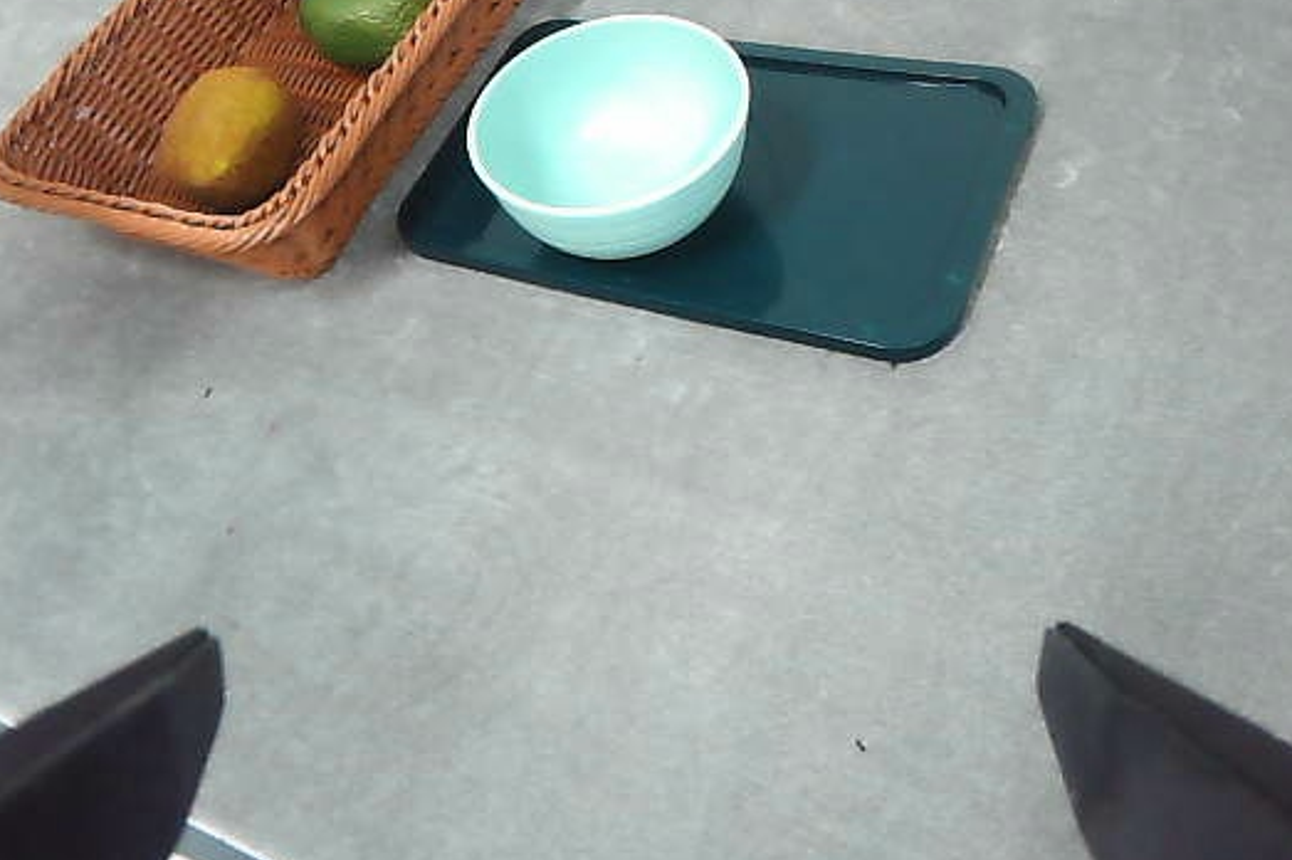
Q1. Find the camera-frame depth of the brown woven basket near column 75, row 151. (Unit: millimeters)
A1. 564 mm.

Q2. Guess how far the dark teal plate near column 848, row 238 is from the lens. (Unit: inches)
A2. 18.5 in.

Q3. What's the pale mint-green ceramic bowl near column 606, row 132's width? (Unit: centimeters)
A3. 11.6 cm.

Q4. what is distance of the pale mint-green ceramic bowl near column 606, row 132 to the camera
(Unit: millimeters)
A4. 513 mm.

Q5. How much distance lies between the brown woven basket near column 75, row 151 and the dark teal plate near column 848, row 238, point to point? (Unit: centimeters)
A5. 38.8 cm.

